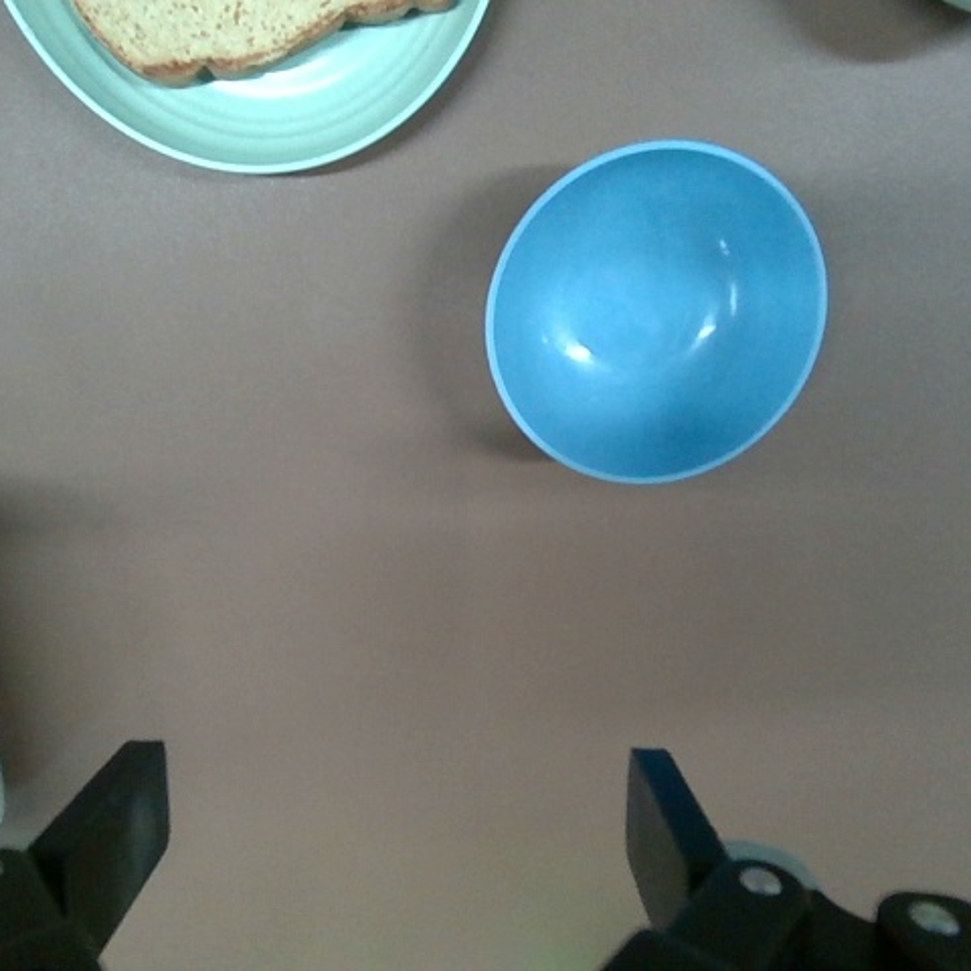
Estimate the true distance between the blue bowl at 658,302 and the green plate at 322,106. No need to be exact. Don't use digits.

Seventeen centimetres

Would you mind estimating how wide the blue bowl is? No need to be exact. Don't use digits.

Thirteen centimetres

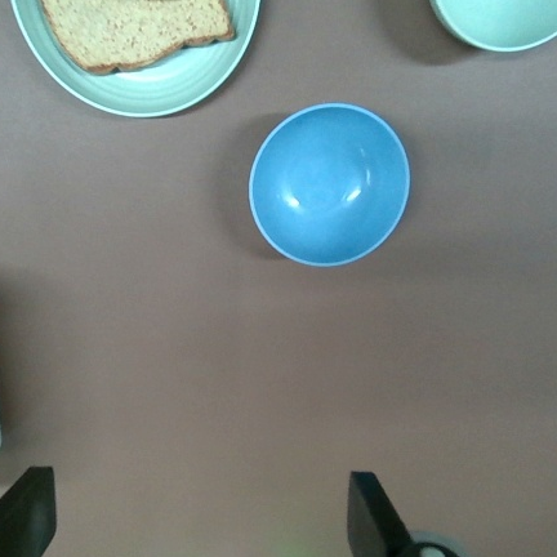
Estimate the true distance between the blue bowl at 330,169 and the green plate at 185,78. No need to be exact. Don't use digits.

Fifteen centimetres

